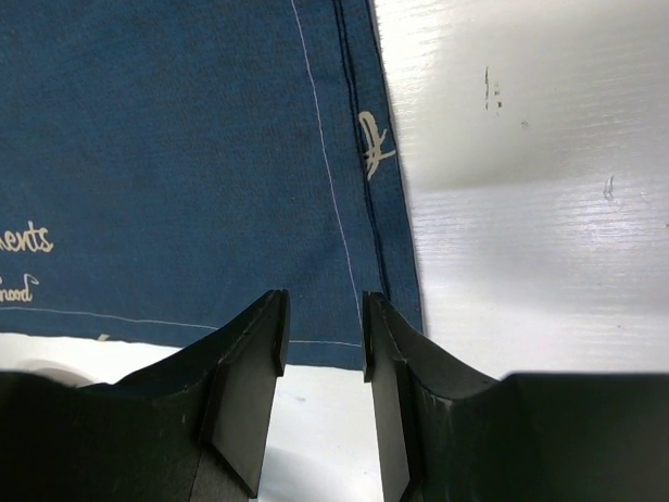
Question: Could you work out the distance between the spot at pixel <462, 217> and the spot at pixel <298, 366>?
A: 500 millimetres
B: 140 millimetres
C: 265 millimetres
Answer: B

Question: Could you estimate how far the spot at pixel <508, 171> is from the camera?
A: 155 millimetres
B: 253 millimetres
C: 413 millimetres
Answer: A

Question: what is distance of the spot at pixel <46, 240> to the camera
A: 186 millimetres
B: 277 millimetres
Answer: B

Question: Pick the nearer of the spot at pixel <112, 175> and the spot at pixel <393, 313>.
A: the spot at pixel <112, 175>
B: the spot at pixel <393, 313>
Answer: B

